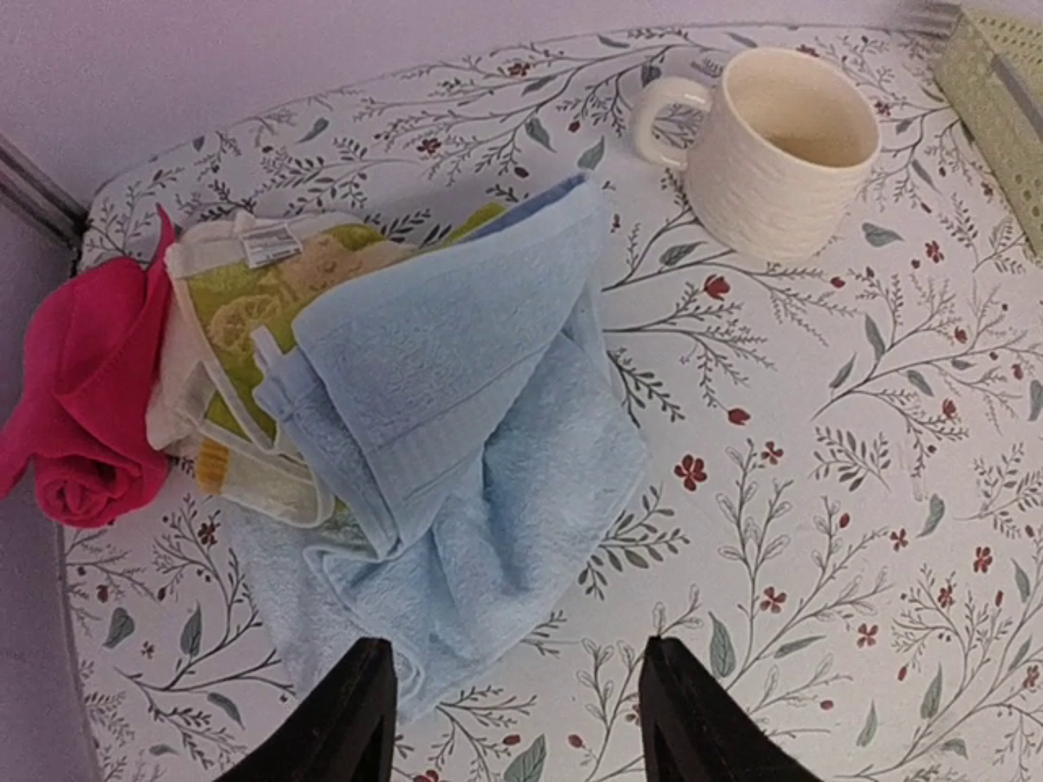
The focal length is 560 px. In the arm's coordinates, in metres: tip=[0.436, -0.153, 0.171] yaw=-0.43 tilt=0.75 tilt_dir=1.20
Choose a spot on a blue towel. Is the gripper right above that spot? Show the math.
Blue towel: at (440, 391)
Where the gripper would land: (536, 606)
Gap right in the image ≈ -0.034 m
Gap up in the image ≈ 0.080 m
Image right, in the arm's axes = (cos(yaw), sin(yaw)) = (cos(-0.43), sin(-0.43)) = (0.909, -0.417)
Image up, in the arm's axes = (-sin(yaw), cos(yaw)) = (0.417, 0.909)
Move = gap right · image right + gap up · image up = -0.034 · (0.909, -0.417) + 0.080 · (0.417, 0.909) = (0.002, 0.087) m
New position = tip + move = (0.436, -0.153) + (0.002, 0.087) = (0.438, -0.066) m
Length of the move = √(0.002² + 0.087²) = 0.087 m
Lined up (within 0.02 m)? 0.087 ≥ 0.02, so no
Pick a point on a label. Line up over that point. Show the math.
Label: at (269, 245)
Where the gripper would land: (536, 606)
Gap right in the image ≈ -0.138 m
Gap up in the image ≈ 0.172 m
Image right, in the arm's axes = (cos(yaw), sin(yaw)) = (cos(-0.43), sin(-0.43)) = (0.909, -0.417)
Image up, in the arm's axes = (-sin(yaw), cos(yaw)) = (0.417, 0.909)
Move = gap right · image right + gap up · image up = -0.138 · (0.909, -0.417) + 0.172 · (0.417, 0.909) = (-0.054, 0.214) m
New position = tip + move = (0.436, -0.153) + (-0.054, 0.214) = (0.382, 0.061) m
Length of the move = √((-0.054)² + 0.214²) = 0.221 m
Lined up before moving (within 0.02 m)? 0.221 ≥ 0.02, so no
